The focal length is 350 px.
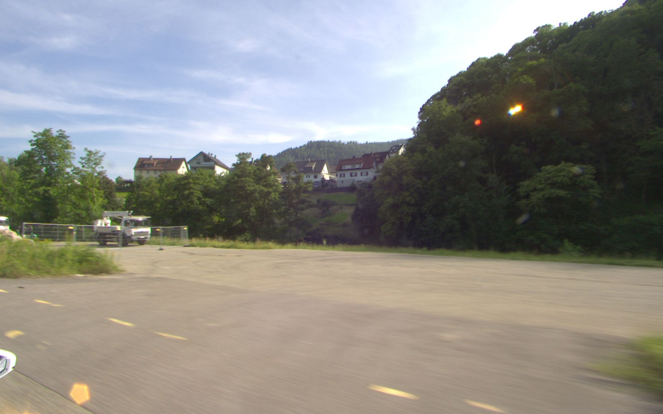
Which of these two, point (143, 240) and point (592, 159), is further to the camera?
point (592, 159)

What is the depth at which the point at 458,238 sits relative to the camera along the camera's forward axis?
63.1 metres

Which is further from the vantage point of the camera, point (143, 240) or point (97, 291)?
point (143, 240)

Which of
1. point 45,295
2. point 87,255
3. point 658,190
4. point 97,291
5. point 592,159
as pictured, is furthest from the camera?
point 592,159

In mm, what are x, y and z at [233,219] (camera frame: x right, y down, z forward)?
(-21826, 2772, 79013)

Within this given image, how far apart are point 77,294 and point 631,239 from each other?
213 ft

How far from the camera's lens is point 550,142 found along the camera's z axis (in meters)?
64.6

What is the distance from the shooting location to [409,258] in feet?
75.7

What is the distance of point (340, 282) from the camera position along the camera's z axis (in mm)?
11922

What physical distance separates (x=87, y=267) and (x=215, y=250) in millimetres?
19261

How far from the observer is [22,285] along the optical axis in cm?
888

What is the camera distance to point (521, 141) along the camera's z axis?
231 ft

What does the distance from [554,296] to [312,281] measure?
23.8 ft

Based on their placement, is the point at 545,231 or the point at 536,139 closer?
the point at 545,231

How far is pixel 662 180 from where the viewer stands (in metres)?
55.5

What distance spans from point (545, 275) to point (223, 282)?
14.0 m

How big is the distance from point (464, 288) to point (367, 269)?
259 inches

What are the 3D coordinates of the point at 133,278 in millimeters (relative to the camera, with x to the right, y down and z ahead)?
(-6252, 2186, 11103)

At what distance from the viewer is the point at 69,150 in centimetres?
5122

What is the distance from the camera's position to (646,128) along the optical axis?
5906 cm

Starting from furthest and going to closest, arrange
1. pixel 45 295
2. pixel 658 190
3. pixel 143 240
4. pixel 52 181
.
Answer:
pixel 658 190
pixel 52 181
pixel 143 240
pixel 45 295

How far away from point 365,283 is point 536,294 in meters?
5.08

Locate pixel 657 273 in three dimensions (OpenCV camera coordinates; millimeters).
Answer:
(14885, 2936, 16173)
